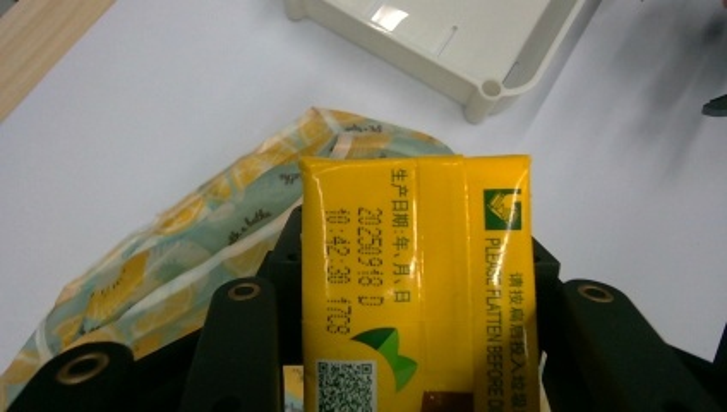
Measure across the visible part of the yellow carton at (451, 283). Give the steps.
Real span ~ 4.4 cm
Edge pixels: (304, 285), (534, 283)
Span in the image = sqrt((534 - 304)**2 + (285 - 283)**2) = 230 px
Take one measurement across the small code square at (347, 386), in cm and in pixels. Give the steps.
Real span ~ 1.1 cm
Edge pixels: (318, 386), (376, 386)
Span in the image = 376 - 318 = 58 px
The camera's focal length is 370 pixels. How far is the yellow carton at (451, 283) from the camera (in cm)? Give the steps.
Distance = focal length * real span / span in the image = 370 * 4.4 / 230 = 7.1 cm
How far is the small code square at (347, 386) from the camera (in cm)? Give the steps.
Distance = focal length * real span / span in the image = 370 * 1.1 / 58 = 7.0 cm
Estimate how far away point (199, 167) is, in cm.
26.1
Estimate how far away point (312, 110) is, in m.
0.249
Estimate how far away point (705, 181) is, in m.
0.265
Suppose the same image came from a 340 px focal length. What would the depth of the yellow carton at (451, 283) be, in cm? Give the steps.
Distance = focal length * real span / span in the image = 340 * 4.4 / 230 = 6.5 cm
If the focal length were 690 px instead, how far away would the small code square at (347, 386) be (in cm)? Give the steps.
Distance = focal length * real span / span in the image = 690 * 1.1 / 58 = 13.1 cm
